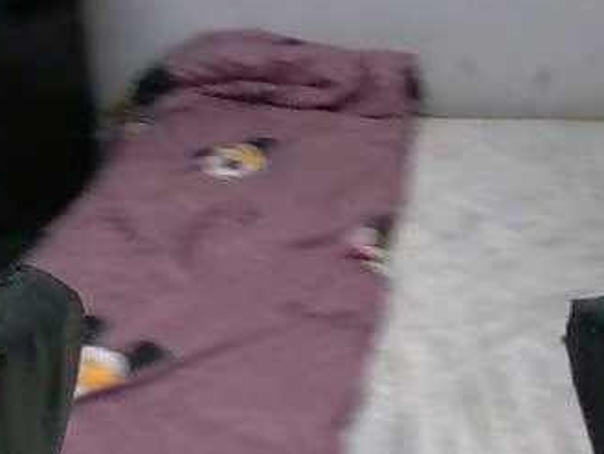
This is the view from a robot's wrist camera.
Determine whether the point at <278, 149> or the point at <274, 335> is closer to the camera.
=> point at <274, 335>
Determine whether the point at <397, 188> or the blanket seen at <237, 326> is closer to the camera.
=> blanket seen at <237, 326>
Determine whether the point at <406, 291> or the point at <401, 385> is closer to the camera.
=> point at <401, 385>
